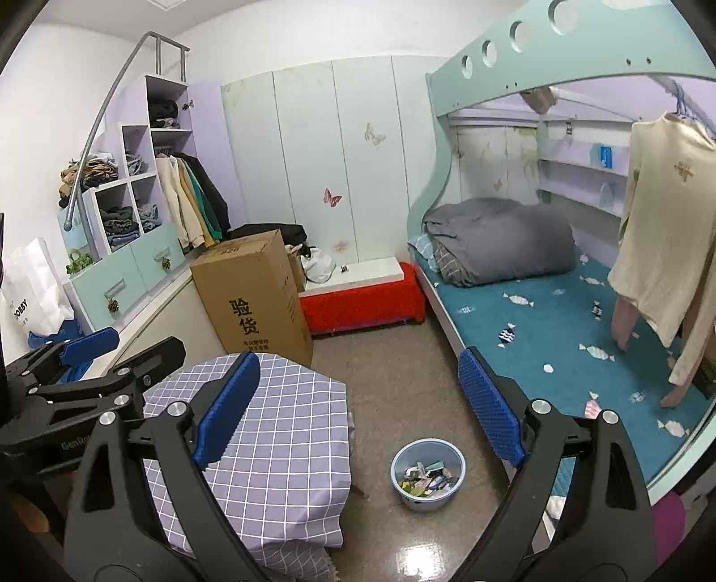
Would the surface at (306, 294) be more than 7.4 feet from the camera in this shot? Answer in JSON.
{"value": false}
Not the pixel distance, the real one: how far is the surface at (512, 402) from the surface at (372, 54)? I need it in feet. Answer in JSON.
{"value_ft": 6.6}
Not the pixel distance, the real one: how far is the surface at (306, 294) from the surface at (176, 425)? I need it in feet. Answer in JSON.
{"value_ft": 5.5}
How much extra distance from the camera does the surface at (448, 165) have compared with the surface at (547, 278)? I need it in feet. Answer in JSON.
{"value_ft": 1.4}
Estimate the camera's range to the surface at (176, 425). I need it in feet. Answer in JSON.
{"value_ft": 0.2}
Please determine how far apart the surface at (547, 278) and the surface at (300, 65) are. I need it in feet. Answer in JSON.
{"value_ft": 6.6}
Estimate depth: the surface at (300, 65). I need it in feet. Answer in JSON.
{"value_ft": 4.6}
